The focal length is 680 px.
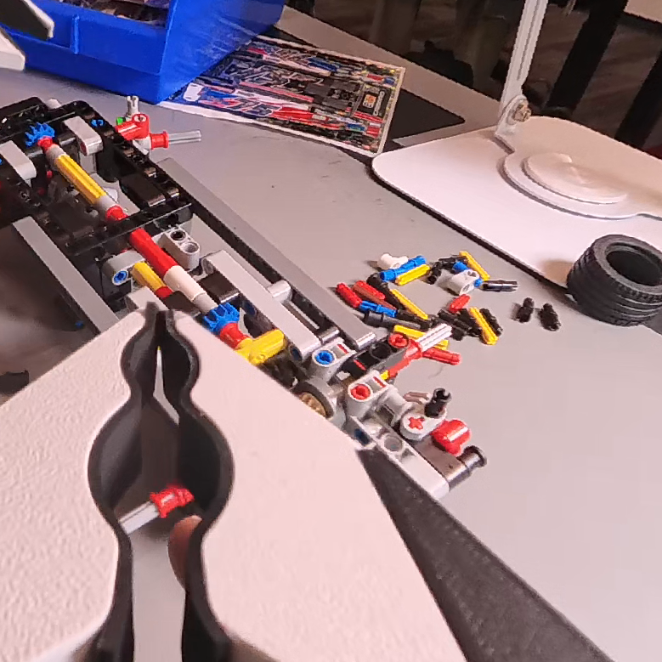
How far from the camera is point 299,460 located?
0.093 meters

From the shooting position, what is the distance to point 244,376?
0.359 feet

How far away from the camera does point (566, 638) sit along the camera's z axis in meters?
0.076

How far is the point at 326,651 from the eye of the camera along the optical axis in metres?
0.068

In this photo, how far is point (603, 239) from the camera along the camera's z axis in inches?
15.04

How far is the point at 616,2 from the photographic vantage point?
1.921 metres

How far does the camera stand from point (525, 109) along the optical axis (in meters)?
0.523
